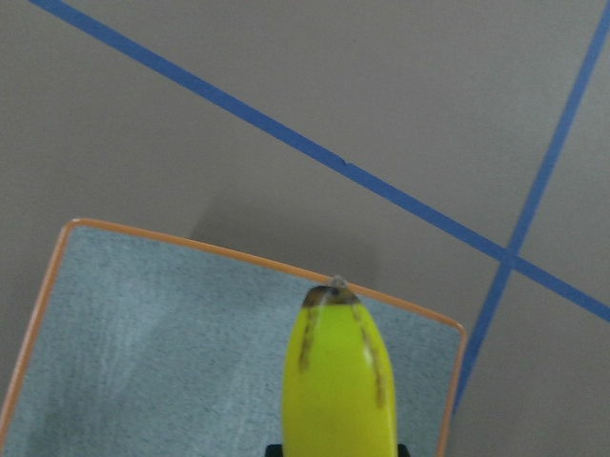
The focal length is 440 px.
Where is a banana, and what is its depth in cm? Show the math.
Position in the image: (337, 394)
Edges: (284, 367), (391, 367)
Size in the image = 391 − 284 = 107 px
Real size ≈ 3.8 cm
Distance = focal length × real size / size in the image = 440 × 3.8 / 107 = 15.6 cm
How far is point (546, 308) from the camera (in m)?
0.319
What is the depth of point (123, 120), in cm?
27.6
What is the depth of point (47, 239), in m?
0.265
